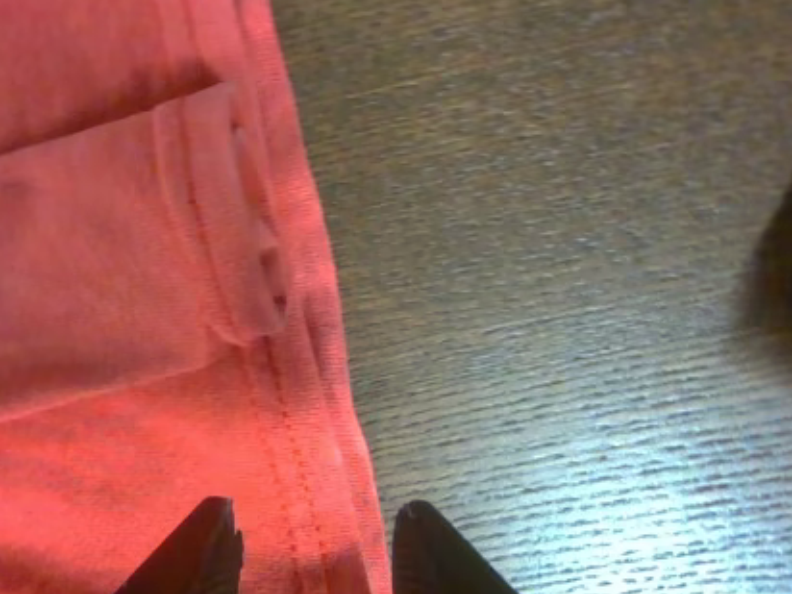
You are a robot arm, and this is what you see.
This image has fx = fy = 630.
Input: How far would the fingers have to move in a straight line to touch the orange-red cloth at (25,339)?
[A] 0.073 m [B] 0.047 m [C] 0.019 m [D] 0.030 m
Output: [A] 0.073 m
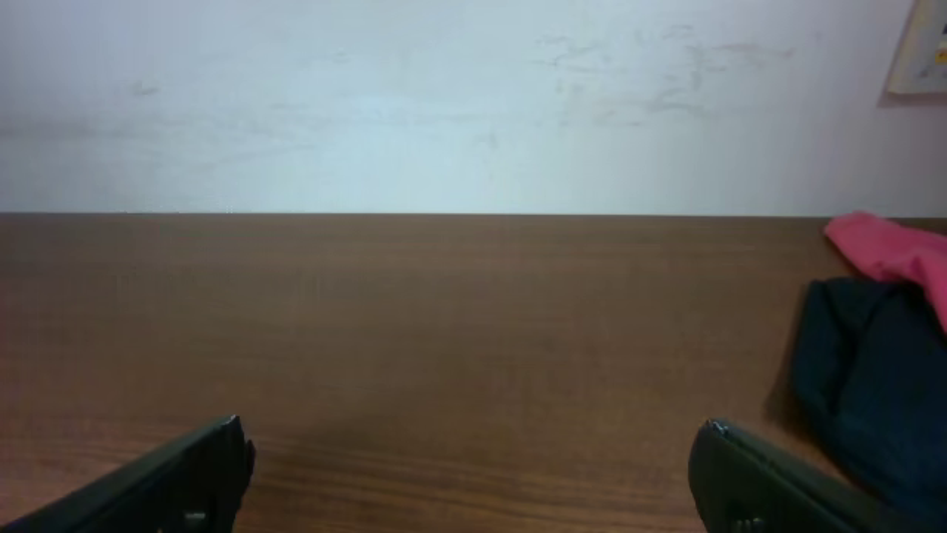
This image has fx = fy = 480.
Input: How far would the fingers have to move in a straight line to touch the navy cloth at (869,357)?
[A] 0.348 m [B] 0.096 m [C] 0.050 m [D] 0.183 m
Output: [A] 0.348 m
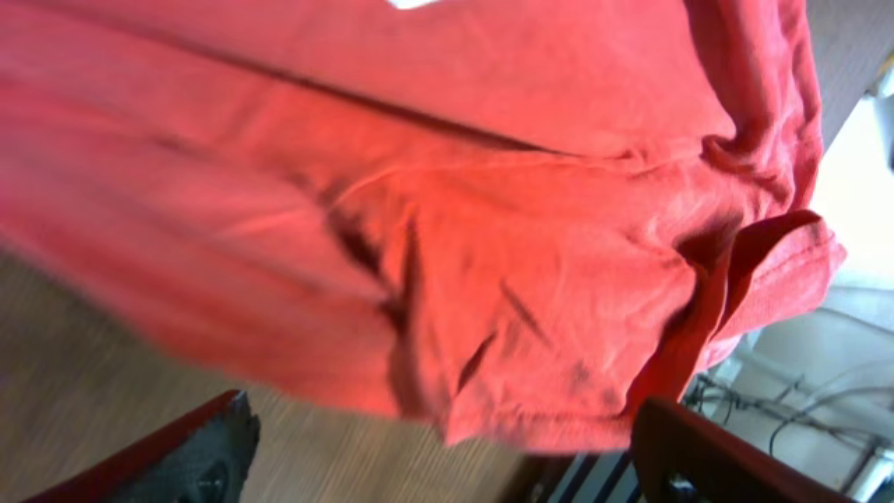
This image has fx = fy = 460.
Input: How far would the fingers have to move in a straight line to touch the orange-red cloth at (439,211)?
[A] 0.036 m [B] 0.064 m
Output: [B] 0.064 m
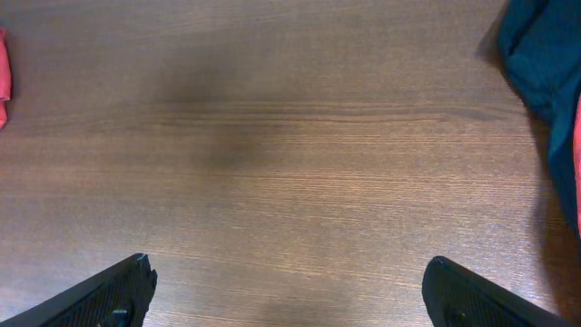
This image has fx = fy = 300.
Input: How far would the fingers have to move in a straight line to touch the navy cloth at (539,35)?
[A] 1.231 m [B] 0.216 m [C] 0.689 m [D] 0.386 m
Output: [D] 0.386 m
